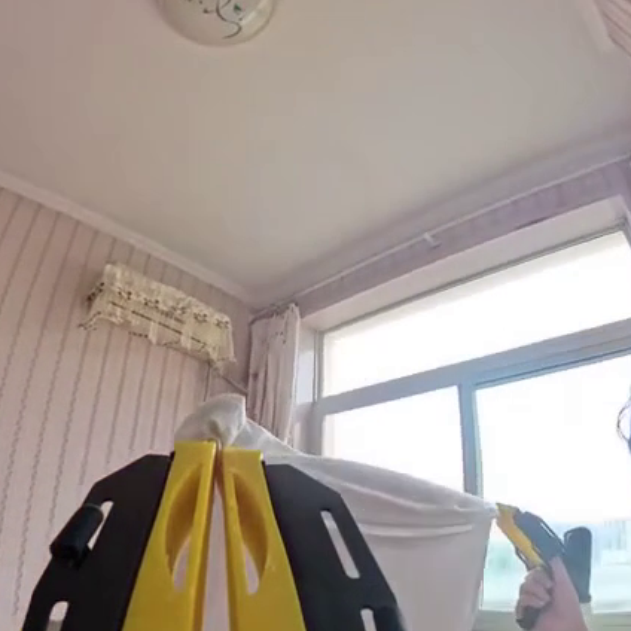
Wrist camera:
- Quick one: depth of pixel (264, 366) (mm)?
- 2922 millimetres, roughly.
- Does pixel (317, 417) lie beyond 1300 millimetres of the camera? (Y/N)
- Y
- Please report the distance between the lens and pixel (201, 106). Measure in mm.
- I'd estimate 1930 millimetres.
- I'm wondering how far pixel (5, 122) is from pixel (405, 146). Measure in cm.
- They're about 206.5 centimetres apart.
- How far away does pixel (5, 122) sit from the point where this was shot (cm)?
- Looks like 175.4 centimetres.
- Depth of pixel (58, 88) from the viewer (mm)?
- 1688 millimetres from the camera.
